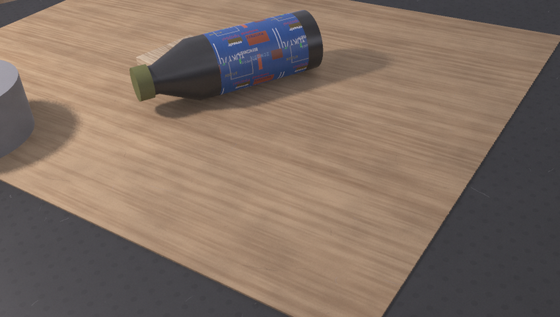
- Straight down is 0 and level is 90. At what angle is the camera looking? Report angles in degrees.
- ~55 deg
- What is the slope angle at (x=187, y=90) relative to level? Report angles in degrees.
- ~73 deg
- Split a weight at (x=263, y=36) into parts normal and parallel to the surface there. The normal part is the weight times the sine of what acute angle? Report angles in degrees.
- ~53 deg
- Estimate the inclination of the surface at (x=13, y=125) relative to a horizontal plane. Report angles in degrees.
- ~90 deg
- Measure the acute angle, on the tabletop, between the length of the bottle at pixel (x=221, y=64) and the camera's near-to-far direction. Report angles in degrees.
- ~66 deg
